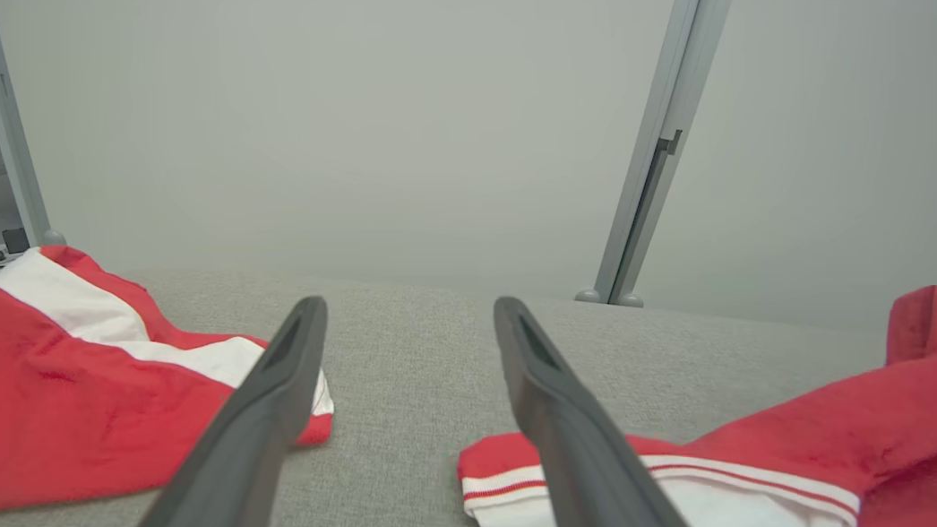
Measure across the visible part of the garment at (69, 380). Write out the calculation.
True span ≈ 15.0 cm
Opposite edges: (8, 507), (120, 278)
Apparent span = √((120 − 8)² + (507 − 278)²) = 255 px
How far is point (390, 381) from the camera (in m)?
0.294
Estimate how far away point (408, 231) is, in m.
0.706
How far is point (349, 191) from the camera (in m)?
0.686
